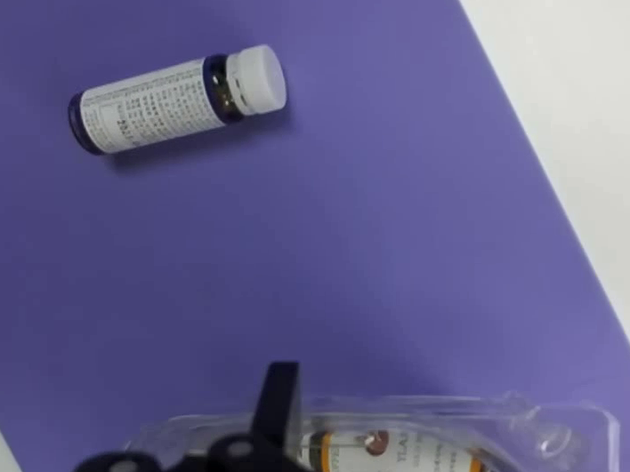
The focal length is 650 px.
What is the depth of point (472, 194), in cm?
23.6
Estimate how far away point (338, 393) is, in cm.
26.0
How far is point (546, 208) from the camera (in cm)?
23.0
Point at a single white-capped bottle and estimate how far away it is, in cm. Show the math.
Pixel: (157, 107)
Endpoints: (72, 130), (283, 73)
Size in the image = sqrt((283 - 72)**2 + (130 - 73)**2) = 219 px
Physical size ~ 8.1 cm
Distance from the camera = focal length * physical size / size in the image = 650 * 8.1 / 219 = 24.0 cm
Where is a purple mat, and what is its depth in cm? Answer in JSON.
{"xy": [319, 260], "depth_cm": 25.3}
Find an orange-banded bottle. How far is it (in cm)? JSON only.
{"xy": [398, 460], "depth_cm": 23.1}
